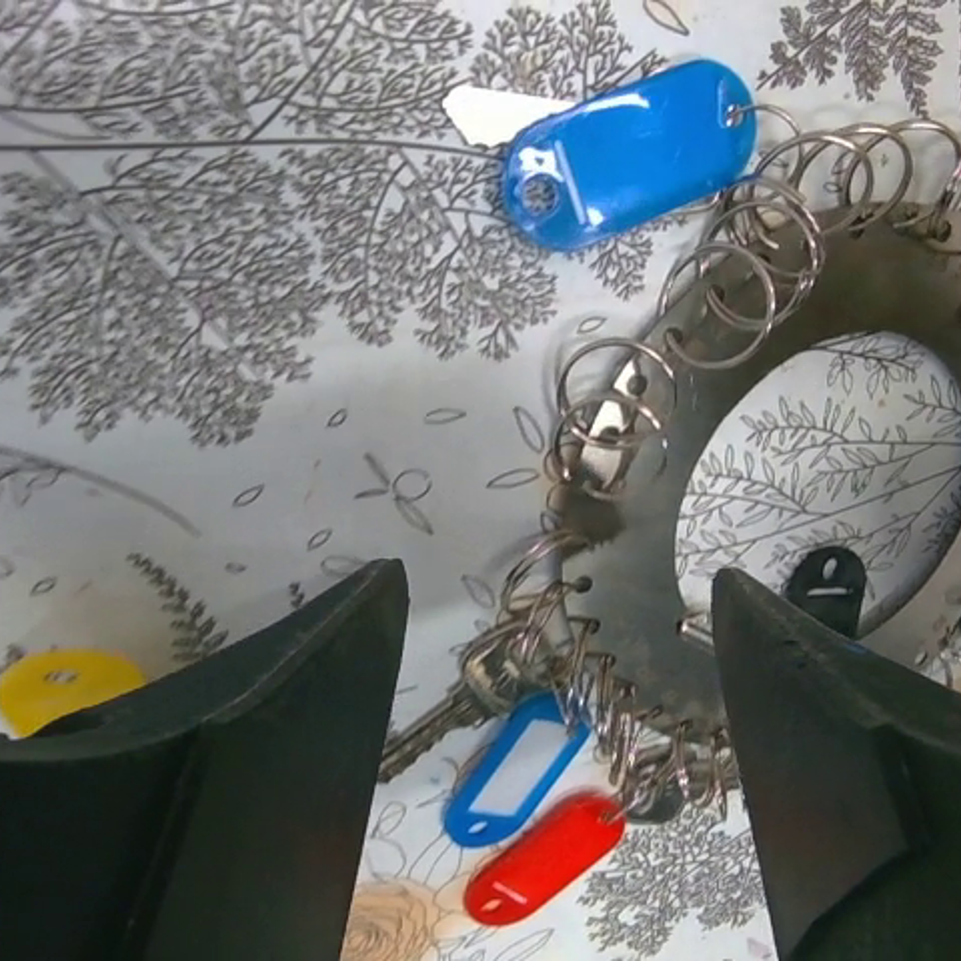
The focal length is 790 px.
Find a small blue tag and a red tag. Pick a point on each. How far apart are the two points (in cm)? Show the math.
Small blue tag: at (661, 141), depth ≈ 13.5 cm
Red tag: at (581, 829), depth ≈ 20.2 cm
Gap in the image plane ≈ 14.9 cm
Depth gap = 20.2 - 13.5 = 6.7 cm
Distance = √(gap in the image plane² + depth gap²) = √(14.9² + 6.7²) = 16.3 cm
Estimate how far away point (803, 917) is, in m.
0.094
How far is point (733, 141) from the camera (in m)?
0.140
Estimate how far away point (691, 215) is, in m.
0.149
